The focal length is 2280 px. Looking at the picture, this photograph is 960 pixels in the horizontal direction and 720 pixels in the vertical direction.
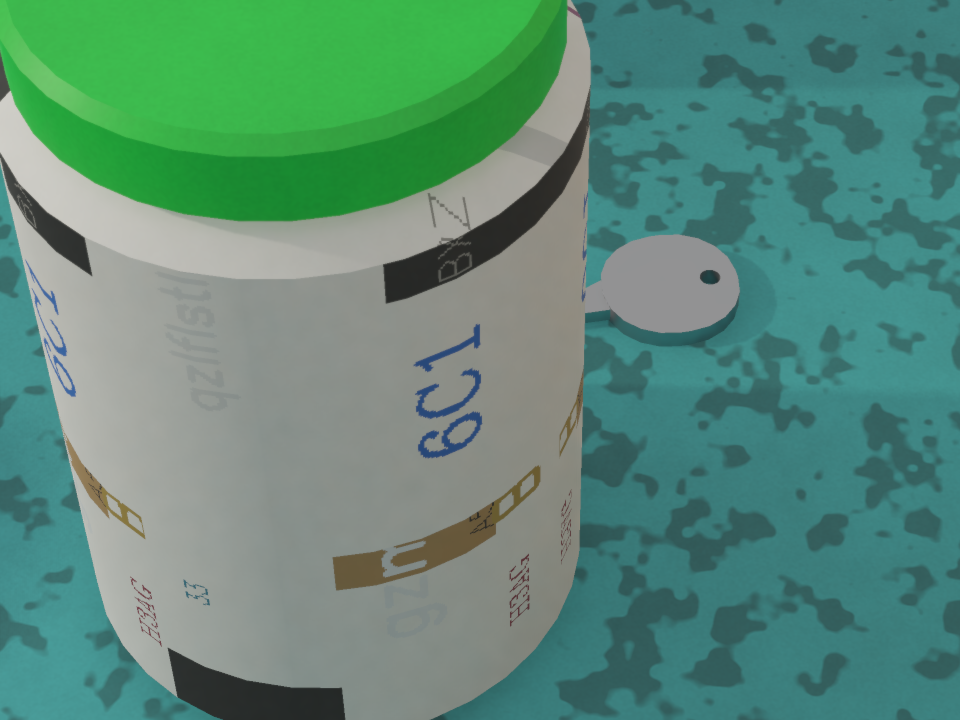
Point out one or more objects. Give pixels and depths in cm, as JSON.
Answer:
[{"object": "key", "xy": [666, 291], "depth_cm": 43.9}]

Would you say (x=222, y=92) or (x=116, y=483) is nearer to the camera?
(x=222, y=92)

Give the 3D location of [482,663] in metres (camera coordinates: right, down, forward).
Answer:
(0.000, 0.049, 0.368)

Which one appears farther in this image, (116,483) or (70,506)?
(70,506)

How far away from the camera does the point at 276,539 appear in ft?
1.086

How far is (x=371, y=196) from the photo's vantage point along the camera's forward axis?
28.8 cm

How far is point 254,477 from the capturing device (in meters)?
0.321

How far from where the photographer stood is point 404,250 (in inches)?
11.55

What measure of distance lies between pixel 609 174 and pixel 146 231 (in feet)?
0.616

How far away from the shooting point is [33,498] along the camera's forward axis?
41.2 cm

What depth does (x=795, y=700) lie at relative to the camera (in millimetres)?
379

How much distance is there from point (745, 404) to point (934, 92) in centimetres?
9.9

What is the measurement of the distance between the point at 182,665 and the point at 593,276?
0.413 feet

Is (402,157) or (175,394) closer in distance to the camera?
(402,157)

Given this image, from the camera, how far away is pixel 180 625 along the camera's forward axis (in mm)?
356

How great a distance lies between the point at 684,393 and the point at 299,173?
158 millimetres

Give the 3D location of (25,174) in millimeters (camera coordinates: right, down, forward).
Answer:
(-61, -25, 304)

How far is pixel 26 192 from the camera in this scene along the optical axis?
0.996ft
